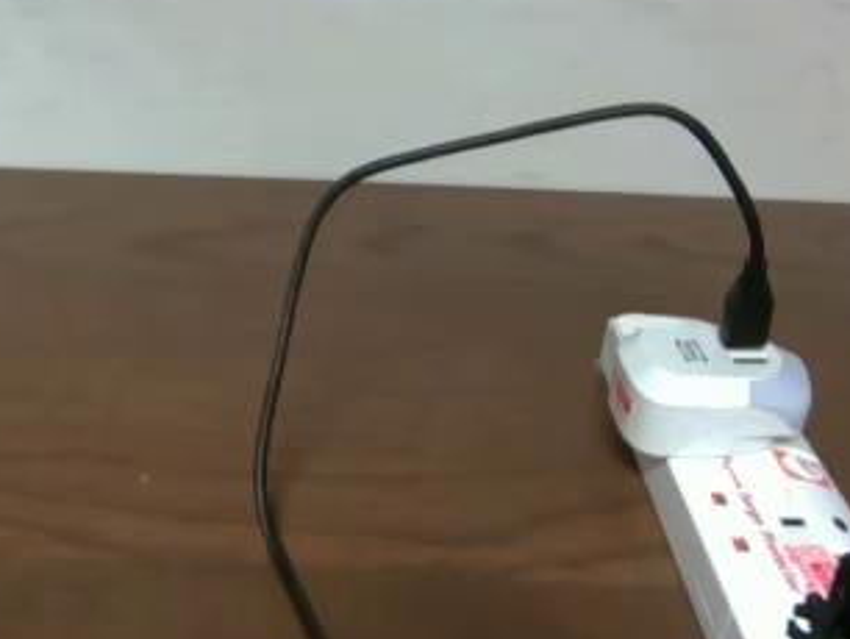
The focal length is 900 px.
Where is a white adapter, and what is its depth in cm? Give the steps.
Pixel: (709, 404)
Endpoints: (672, 552), (834, 485)
Span in pixels = sqrt((834 - 672)**2 + (552 - 485)**2) = 175 px
True span ~ 6.2 cm
Distance from the camera = focal length * true span / span in pixels = 900 * 6.2 / 175 = 31.9 cm
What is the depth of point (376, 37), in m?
0.56
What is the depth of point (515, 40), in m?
0.56
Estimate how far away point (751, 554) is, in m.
0.29
